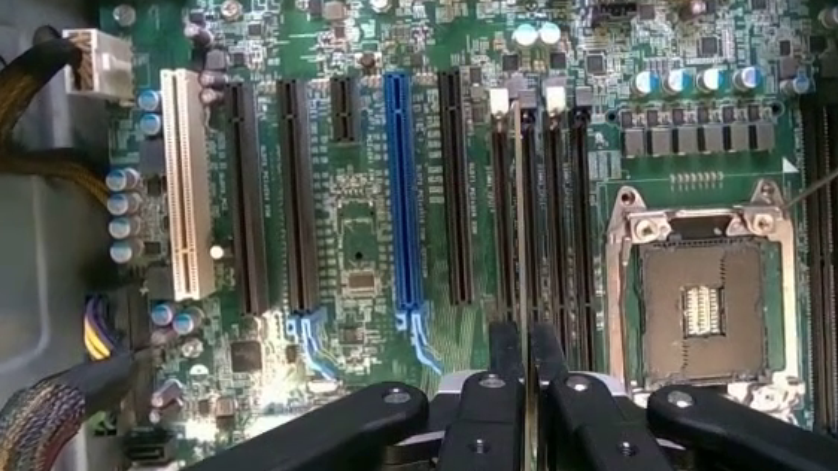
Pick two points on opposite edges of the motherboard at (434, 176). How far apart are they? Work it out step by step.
Physical span ≈ 27.9 cm
Endpoints: (113, 195), (817, 155)
Apparent span = √((817 − 113)² + (195 − 155)²) = 705 px
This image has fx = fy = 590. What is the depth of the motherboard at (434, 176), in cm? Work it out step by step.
Depth = focal length × physical span / apparent span = 590 × 27.9 / 705 = 23.3 cm
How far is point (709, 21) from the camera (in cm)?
23.5
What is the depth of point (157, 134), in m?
0.229
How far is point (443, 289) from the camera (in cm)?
23.7
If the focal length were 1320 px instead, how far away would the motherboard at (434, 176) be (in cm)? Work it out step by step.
Depth = focal length × physical span / apparent span = 1320 × 27.9 / 705 = 52.2 cm
